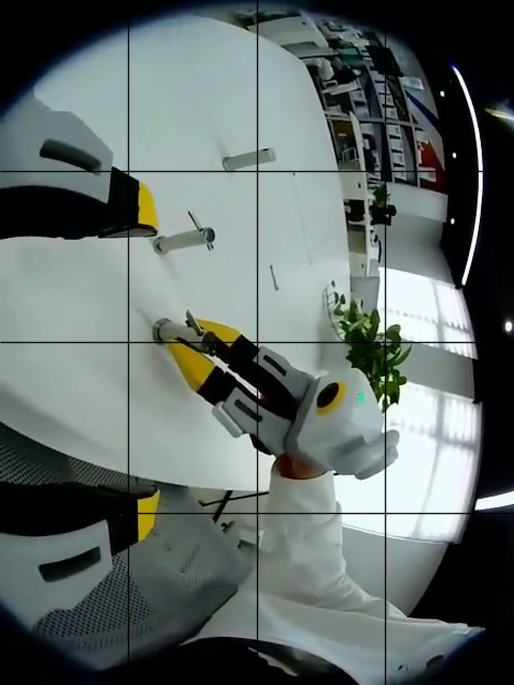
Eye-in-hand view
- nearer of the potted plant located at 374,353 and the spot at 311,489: The spot at 311,489
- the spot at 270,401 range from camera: 21.7 cm
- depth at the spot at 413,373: 230.1 cm
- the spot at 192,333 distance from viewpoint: 18.3 cm
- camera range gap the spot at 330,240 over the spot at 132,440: 48.6 cm
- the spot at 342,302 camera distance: 72.4 cm
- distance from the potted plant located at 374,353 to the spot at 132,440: 78.6 cm
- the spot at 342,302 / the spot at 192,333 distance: 67.1 cm
